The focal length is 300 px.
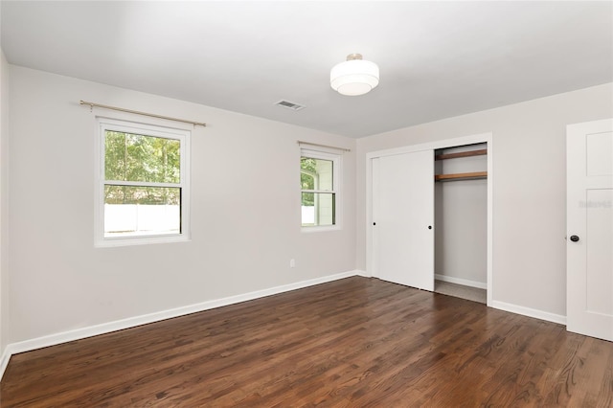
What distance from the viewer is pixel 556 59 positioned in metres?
2.55

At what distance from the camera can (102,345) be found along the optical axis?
2775 mm

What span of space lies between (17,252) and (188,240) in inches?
58.3

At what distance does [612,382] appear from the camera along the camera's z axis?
2.20m

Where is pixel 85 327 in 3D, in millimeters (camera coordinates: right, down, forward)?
(-2160, 1204, 2943)

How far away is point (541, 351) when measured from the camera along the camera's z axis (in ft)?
8.75

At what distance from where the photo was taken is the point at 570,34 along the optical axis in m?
2.18

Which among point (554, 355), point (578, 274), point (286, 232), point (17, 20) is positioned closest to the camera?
point (17, 20)

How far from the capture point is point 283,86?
10.2 ft

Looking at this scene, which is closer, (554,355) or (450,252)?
(554,355)

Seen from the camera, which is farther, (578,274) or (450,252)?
(450,252)

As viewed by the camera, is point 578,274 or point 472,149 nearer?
point 578,274

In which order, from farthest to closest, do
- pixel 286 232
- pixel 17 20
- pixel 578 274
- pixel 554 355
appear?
pixel 286 232 > pixel 578 274 > pixel 554 355 > pixel 17 20

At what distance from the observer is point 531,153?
3.53 meters

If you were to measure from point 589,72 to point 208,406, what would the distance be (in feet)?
13.8

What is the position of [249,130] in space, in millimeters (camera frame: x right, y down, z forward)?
(-787, -1012, 4152)

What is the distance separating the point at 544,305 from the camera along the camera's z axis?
11.3 feet

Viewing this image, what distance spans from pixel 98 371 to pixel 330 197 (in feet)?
12.7

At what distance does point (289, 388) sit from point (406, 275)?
10.6 ft

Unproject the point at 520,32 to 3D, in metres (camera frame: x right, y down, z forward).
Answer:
(1.52, -1.22, 2.13)

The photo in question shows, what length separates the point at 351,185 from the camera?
17.8ft

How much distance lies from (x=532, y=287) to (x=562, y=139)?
1714mm

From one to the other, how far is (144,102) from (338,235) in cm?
347
